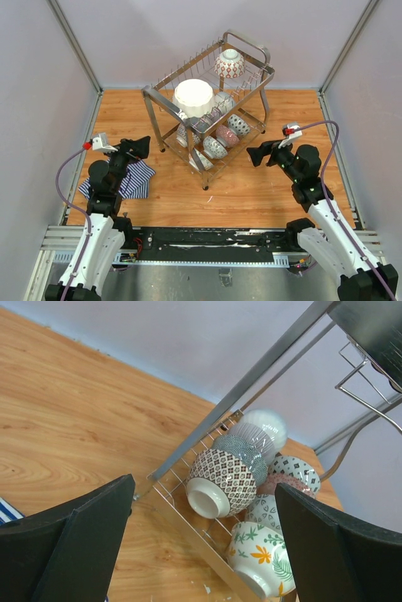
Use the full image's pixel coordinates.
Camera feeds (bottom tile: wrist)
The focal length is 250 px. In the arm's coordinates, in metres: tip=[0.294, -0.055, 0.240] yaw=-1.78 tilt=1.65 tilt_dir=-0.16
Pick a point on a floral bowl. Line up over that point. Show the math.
Floral bowl: pixel (260, 555)
Going straight down, the gripper lands at: (94, 585)
Offset right in the image ≈ 0.163 m
Offset up in the image ≈ 0.037 m
Image right, in the arm's axes = (cos(yaw), sin(yaw)) = (cos(-1.78), sin(-1.78)) = (-0.208, -0.978)
Image up, in the arm's axes = (-sin(yaw), cos(yaw)) = (0.978, -0.208)
Move = offset right × image right + offset up × image up = 0.163 × (-0.208, -0.978) + 0.037 × (0.978, -0.208) = (0.002, -0.167) m
New position = tip + move = (0.294, -0.055) + (0.002, -0.167) = (0.296, -0.222) m
Distance to move = √(0.002² + (-0.167)²) = 0.167 m
Lined up to begin with (within 0.02 m)? 0.167 ≥ 0.02, so no
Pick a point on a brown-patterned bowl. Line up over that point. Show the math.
Brown-patterned bowl: pixel (223, 483)
Going straight down, the gripper lands at: (94, 585)
Offset right in the image ≈ 0.102 m
Offset up in the image ≈ 0.119 m
Image right, in the arm's axes = (cos(yaw), sin(yaw)) = (cos(-1.78), sin(-1.78)) = (-0.208, -0.978)
Image up, in the arm's axes = (-sin(yaw), cos(yaw)) = (0.978, -0.208)
Move = offset right × image right + offset up × image up = 0.102 × (-0.208, -0.978) + 0.119 × (0.978, -0.208) = (0.095, -0.125) m
New position = tip + move = (0.294, -0.055) + (0.095, -0.125) = (0.389, -0.180) m
Distance to move = √(0.095² + (-0.125)²) = 0.157 m
Lined up to begin with (within 0.02 m)? 0.157 ≥ 0.02, so no
